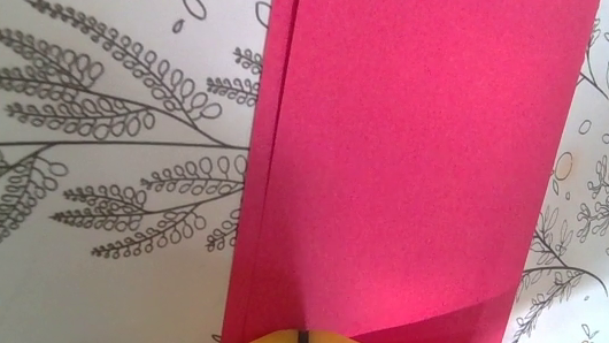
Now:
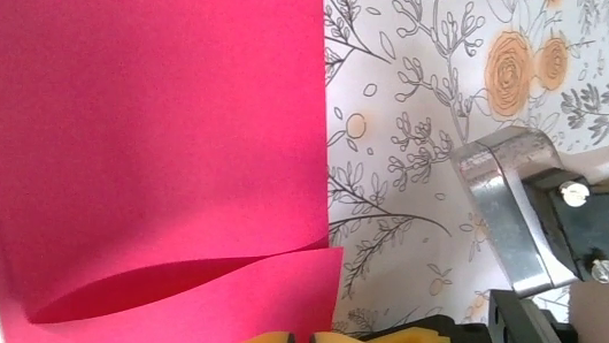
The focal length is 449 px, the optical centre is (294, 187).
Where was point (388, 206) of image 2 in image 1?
[567, 258]
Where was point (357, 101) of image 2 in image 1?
[572, 139]
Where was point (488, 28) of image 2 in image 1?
out of view
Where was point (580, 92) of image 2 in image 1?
out of view
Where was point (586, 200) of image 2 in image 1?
out of view
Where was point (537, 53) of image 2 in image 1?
out of view
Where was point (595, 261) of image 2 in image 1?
out of view
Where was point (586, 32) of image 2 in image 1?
out of view
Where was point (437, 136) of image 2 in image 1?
out of view
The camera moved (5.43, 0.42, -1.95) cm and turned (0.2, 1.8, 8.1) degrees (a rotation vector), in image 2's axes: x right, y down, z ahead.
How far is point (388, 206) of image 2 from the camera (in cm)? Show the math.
Match in image 1: (567, 258)
Lens distortion: small
With the camera's turn undone = (567, 258) rotated by (-0.2, -1.8, -8.1) degrees = (555, 221)
Shift in x = 555 - 388 = 167 px
Pixels from centre = 555 - 294 = 261 px
Depth = (focal length * move right - pixels from centre * move ahead) / shift = (449 * 5.43 - 261 * (-1.95)) / 167 = (2438.07 - (-508.95)) / 167 = 2947.02 / 167 = 17.6 cm
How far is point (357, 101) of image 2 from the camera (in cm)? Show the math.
Match in image 1: (572, 139)
Lens distortion: small
With the camera's turn undone = (572, 139) rotated by (-0.2, -1.8, -8.1) degrees = (544, 104)
Shift in x = 544 - 357 = 187 px
Pixels from centre = 544 - 294 = 250 px
Depth = (focal length * move right - pixels from centre * move ahead) / shift = (449 * 5.43 - 250 * (-1.95)) / 187 = (2438.07 - (-487.5)) / 187 = 2925.57 / 187 = 15.6 cm
